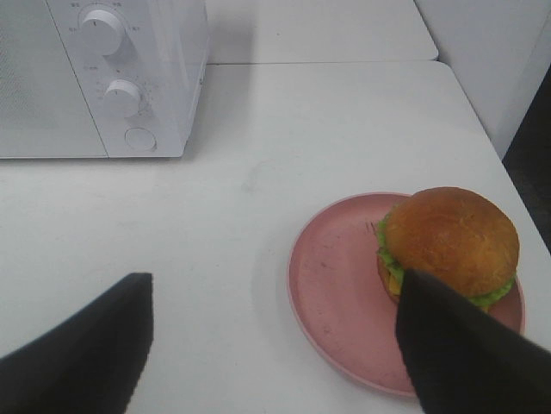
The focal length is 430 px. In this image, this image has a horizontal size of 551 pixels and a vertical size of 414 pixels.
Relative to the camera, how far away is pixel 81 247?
18.13 inches

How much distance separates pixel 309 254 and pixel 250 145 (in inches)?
7.54

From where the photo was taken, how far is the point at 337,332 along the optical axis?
383 mm

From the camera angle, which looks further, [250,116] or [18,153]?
[250,116]

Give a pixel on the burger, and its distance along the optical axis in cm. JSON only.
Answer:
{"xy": [449, 240], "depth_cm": 32.9}

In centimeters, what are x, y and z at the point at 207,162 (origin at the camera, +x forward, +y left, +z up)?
(54.8, 8.7, 3.5)

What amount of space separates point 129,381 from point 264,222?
0.374 m

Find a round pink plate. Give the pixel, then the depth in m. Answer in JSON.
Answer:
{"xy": [336, 285], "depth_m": 0.416}

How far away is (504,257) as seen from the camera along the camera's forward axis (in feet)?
1.070

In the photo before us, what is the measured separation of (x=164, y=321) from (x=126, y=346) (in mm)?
318

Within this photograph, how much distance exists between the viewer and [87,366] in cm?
8.1

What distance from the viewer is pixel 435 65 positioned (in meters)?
0.693

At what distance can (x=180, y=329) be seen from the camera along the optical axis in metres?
0.391

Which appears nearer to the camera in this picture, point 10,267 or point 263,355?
point 263,355

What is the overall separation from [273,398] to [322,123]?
366mm

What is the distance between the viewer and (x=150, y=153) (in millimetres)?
531

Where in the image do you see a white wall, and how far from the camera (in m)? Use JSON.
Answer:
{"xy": [491, 59], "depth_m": 0.571}

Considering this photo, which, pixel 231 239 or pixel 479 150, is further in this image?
pixel 479 150

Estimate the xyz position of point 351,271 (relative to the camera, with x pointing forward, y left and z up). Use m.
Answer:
(0.426, -0.076, -0.080)

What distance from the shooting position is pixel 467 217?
1.100ft
